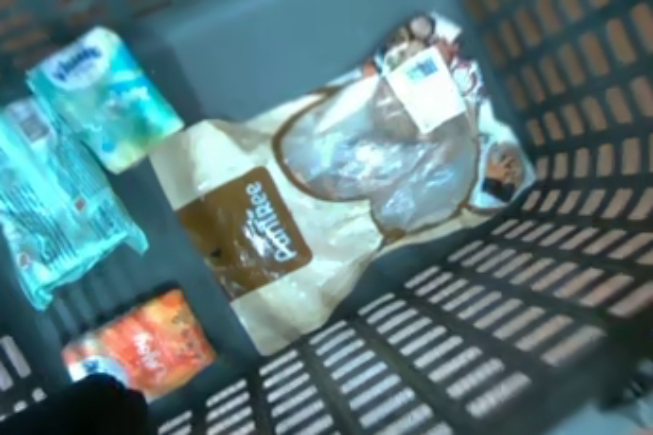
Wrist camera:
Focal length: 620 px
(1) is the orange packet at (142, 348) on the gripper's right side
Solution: no
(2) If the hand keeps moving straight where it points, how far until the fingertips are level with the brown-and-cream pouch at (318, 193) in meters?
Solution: approximately 0.285 meters
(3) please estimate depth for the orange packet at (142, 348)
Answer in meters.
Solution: approximately 0.367 meters
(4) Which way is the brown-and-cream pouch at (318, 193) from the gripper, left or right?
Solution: left
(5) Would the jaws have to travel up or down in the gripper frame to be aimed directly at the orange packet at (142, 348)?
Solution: down
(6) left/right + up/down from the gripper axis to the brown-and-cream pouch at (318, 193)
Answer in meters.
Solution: left: 0.060 meters / down: 0.101 meters
